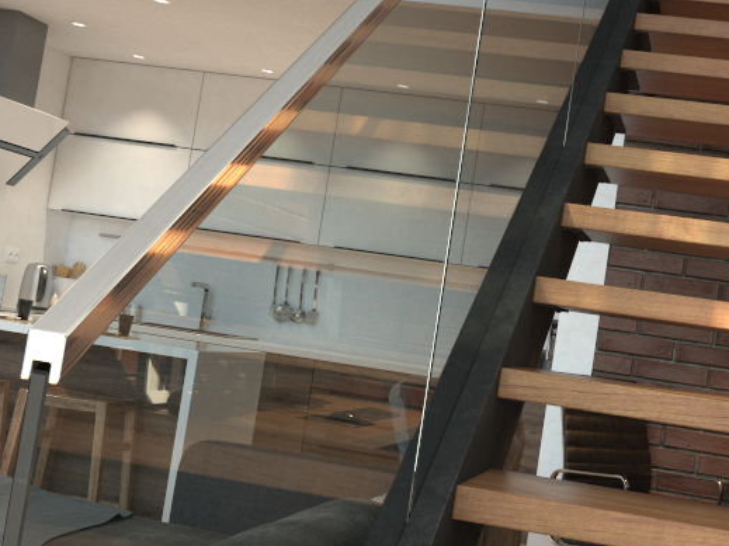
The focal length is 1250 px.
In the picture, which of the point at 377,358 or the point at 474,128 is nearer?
the point at 377,358

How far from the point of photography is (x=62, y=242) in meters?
8.06

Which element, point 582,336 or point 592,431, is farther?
point 582,336

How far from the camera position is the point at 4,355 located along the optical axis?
574cm

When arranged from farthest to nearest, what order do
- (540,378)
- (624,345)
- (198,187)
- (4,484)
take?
(624,345) → (4,484) → (540,378) → (198,187)

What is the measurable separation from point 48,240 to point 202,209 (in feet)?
23.6

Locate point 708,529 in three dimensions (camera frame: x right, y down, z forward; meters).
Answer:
(0.49, 0.37, 1.74)

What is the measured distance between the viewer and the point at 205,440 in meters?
1.02

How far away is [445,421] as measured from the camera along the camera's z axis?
193 centimetres

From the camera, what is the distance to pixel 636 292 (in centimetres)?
229

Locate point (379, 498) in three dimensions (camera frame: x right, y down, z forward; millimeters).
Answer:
(21, 287, 1593)

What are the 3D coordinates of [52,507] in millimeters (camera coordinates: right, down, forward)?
(-191, 144, 798)

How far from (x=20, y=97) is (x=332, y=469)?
5.84 metres

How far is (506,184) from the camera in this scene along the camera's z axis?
2.16 metres

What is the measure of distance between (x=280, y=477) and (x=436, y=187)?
57 centimetres

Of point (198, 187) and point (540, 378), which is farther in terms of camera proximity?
point (540, 378)

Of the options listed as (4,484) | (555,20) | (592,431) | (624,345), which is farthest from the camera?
(624,345)

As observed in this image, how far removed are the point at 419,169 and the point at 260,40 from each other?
5.01 m

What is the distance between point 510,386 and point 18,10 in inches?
208

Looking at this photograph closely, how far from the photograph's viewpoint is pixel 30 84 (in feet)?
22.6

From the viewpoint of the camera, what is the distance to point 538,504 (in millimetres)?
1810

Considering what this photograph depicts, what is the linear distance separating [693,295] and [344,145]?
12.2ft

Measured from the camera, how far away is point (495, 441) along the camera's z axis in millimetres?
2137
